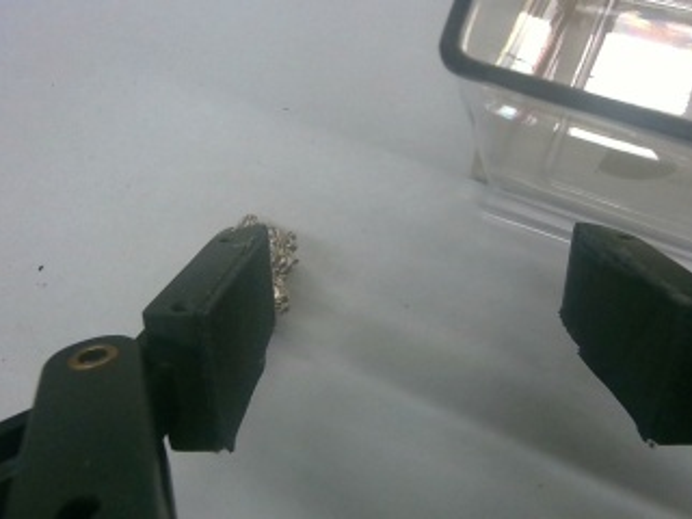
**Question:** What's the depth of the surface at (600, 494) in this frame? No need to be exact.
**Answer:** 10 centimeters

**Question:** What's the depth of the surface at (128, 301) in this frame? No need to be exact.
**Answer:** 13 centimeters

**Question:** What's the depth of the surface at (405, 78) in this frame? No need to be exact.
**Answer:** 17 centimeters

